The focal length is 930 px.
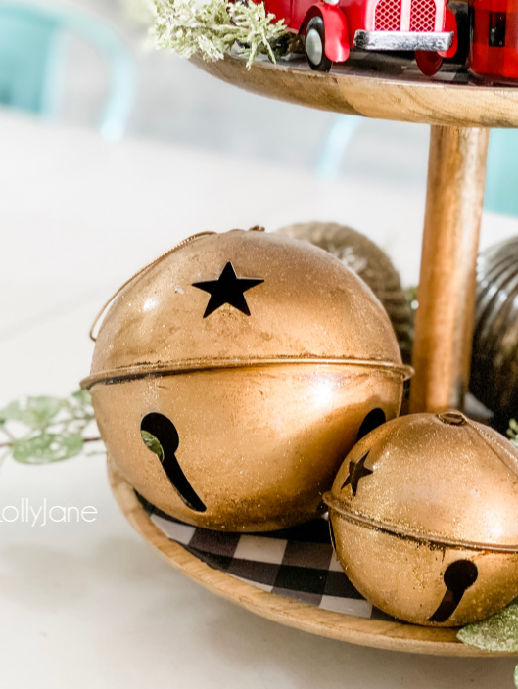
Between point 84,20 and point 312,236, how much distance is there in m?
1.03

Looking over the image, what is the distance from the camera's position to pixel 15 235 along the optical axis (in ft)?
3.25

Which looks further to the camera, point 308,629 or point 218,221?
point 218,221

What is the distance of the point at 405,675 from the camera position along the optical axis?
1.47ft

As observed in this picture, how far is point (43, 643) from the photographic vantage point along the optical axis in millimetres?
462

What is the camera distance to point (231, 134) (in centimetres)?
288

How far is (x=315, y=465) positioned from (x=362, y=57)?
200 millimetres

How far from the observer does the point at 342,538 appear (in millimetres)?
415

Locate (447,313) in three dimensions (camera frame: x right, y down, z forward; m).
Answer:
(0.10, -0.02, 0.51)

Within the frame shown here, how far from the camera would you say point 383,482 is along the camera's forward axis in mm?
399

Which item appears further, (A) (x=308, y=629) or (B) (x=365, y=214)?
(B) (x=365, y=214)

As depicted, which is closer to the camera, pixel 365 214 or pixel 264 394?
pixel 264 394

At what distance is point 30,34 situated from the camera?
152cm

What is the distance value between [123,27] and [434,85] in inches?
105

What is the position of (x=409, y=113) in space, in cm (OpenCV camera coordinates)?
(6, -10, 38)

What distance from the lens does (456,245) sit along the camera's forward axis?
0.50 metres

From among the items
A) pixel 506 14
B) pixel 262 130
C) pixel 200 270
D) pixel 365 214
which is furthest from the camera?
pixel 262 130

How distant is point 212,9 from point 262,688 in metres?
0.32

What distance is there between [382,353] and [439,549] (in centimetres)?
11

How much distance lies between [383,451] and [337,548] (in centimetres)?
5

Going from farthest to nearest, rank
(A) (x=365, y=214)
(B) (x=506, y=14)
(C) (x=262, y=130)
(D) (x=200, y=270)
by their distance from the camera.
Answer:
(C) (x=262, y=130) → (A) (x=365, y=214) → (D) (x=200, y=270) → (B) (x=506, y=14)

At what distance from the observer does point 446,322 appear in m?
0.52

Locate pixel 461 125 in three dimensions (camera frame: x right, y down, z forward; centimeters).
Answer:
(8, -9, 39)
